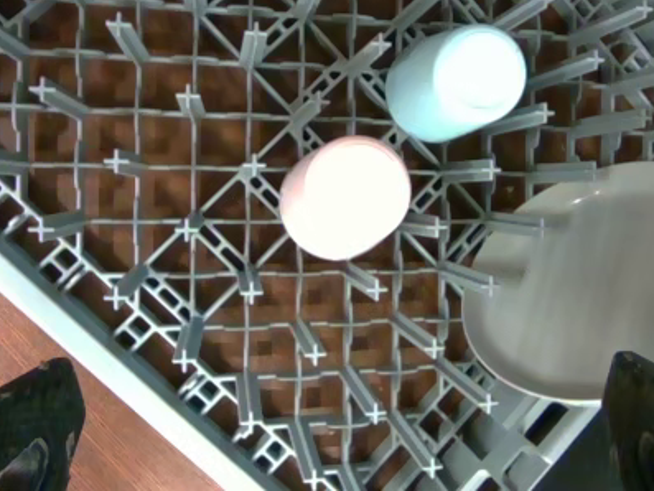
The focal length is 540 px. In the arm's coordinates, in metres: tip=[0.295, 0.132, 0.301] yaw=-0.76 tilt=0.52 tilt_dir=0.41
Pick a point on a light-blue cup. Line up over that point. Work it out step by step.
Light-blue cup: pixel (457, 76)
Where the gripper would land: (255, 247)
Error right in the picture ≈ 0.108 m
Error up in the picture ≈ 0.107 m
Picture right, in the arm's axes = (cos(yaw), sin(yaw)) = (cos(-0.76), sin(-0.76)) = (0.725, -0.689)
Picture up, in the arm's axes = (-sin(yaw), cos(yaw)) = (0.689, 0.725)
Move = error right · picture right + error up · picture up = 0.108 · (0.725, -0.689) + 0.107 · (0.689, 0.725) = (0.152, 0.003) m
Target = tip + move = (0.295, 0.132) + (0.152, 0.003) = (0.447, 0.135) m
Length of the move = √(0.152² + 0.003²) = 0.152 m
Already lined up (within 0.02 m)? 0.152 ≥ 0.02, so no
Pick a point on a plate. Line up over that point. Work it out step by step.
Plate: pixel (639, 277)
Where the gripper would land: (255, 247)
Error right in the picture ≈ 0.228 m
Error up in the picture ≈ -0.010 m
Picture right, in the arm's axes = (cos(yaw), sin(yaw)) = (cos(-0.76), sin(-0.76)) = (0.725, -0.689)
Picture up, in the arm's axes = (-sin(yaw), cos(yaw)) = (0.689, 0.725)
Move = error right · picture right + error up · picture up = 0.228 · (0.725, -0.689) + (-0.010) · (0.689, 0.725) = (0.158, -0.164) m
Target = tip + move = (0.295, 0.132) + (0.158, -0.164) = (0.453, -0.032) m
Length of the move = √(0.158² + (-0.164)²) = 0.228 m
Already lined up (within 0.02 m)? 0.228 ≥ 0.02, so no
